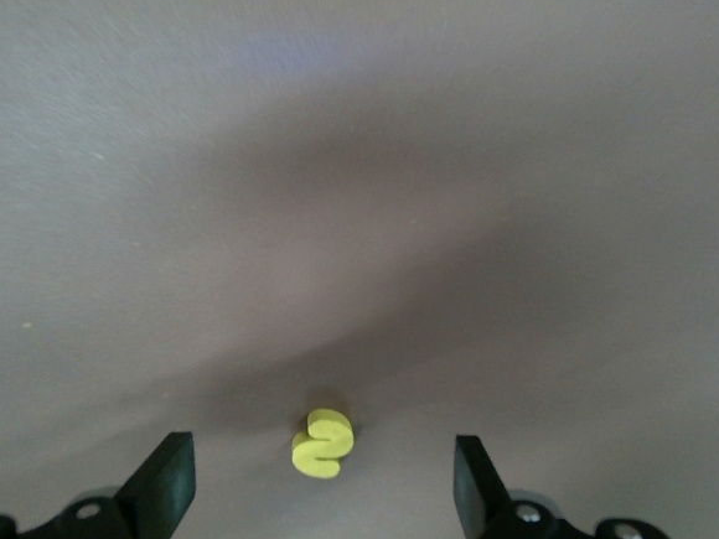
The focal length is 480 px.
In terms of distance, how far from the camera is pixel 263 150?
152mm

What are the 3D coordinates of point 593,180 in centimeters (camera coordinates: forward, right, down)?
(17.2, 8.4, -3.2)

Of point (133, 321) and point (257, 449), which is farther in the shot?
point (257, 449)

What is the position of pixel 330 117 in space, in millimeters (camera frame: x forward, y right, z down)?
(153, -9, -48)

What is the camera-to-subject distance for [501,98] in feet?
0.52

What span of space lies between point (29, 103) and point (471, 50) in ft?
0.44

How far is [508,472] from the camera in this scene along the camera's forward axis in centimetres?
20.2

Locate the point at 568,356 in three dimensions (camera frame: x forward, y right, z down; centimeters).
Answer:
(19.1, 8.3, 3.5)

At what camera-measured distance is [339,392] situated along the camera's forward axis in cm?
17.9

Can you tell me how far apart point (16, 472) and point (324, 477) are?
0.11 meters

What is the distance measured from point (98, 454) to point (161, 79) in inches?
5.19

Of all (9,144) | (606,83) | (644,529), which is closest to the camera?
(644,529)

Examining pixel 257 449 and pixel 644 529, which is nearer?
pixel 644 529

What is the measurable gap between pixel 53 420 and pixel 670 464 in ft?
0.84

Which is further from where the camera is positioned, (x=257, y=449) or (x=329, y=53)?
(x=257, y=449)

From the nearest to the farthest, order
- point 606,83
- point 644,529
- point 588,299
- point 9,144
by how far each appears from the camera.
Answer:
point 644,529, point 9,144, point 606,83, point 588,299

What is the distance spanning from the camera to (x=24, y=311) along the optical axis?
6.10 inches

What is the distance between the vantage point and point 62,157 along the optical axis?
0.475 feet

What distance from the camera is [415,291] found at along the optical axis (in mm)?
173

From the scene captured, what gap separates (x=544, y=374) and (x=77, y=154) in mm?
183

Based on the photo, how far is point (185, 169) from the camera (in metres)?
0.15

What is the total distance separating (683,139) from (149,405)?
0.21 metres

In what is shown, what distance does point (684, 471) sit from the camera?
0.22 meters
